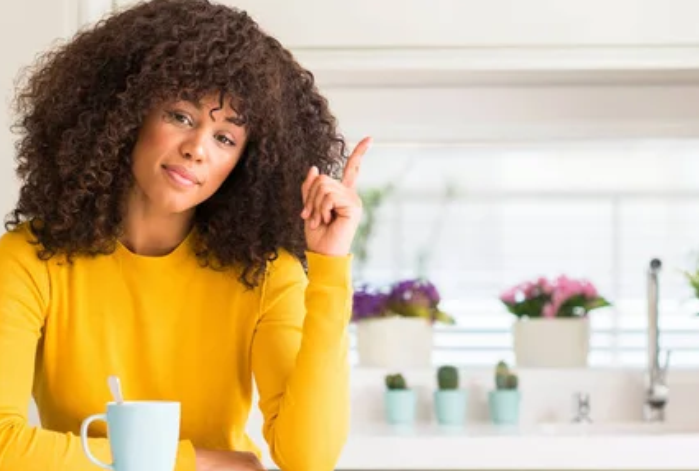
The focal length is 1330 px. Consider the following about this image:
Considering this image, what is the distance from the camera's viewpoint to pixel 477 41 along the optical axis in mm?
2983

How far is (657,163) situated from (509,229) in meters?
0.42

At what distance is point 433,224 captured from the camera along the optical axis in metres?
3.49

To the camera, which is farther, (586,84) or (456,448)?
(586,84)

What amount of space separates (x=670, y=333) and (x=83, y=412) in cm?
199

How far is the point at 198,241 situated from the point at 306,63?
1.12 m

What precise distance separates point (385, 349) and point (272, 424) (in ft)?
4.80

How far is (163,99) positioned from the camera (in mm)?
1859

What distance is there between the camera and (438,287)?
11.4ft

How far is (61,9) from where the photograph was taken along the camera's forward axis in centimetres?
292

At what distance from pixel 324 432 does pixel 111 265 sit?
15.9 inches

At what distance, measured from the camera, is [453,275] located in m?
3.48

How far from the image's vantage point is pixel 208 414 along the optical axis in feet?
6.22

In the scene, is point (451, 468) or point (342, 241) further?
point (451, 468)

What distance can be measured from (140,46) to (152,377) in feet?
1.55

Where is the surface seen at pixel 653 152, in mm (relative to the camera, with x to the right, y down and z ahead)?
(792, -216, 3467)

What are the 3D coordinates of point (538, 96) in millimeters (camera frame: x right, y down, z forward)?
(460, -338, 3238)

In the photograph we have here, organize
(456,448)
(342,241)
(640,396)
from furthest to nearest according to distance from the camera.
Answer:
(640,396), (456,448), (342,241)

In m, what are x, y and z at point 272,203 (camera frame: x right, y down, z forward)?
(-0.12, -0.05, 2.01)

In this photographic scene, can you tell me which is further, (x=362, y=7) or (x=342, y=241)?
(x=362, y=7)

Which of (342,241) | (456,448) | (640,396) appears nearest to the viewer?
(342,241)

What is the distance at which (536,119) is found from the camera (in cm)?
325

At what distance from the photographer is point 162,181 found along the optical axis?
1.86 m
